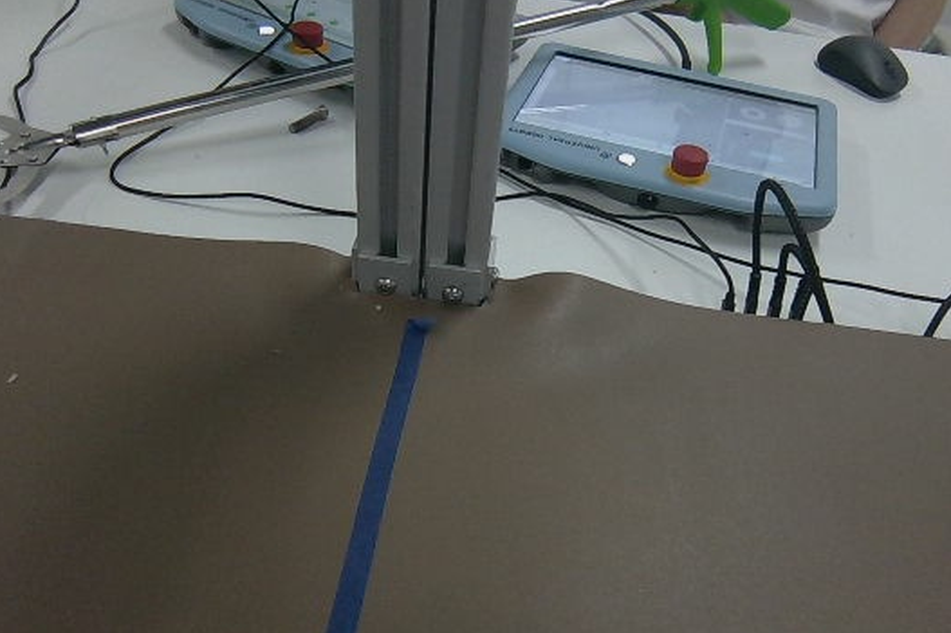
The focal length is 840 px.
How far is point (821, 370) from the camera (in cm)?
42.5
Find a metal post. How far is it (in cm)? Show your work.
Pixel: (424, 114)
Edge pixels: (356, 119), (500, 119)
Span in pixels = 500 - 356 = 144 px
True span ≈ 6.1 cm
Distance = focal length · true span / span in pixels = 840 · 6.1 / 144 = 35.6 cm
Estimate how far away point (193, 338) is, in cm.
38.5
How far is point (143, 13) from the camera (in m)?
0.850
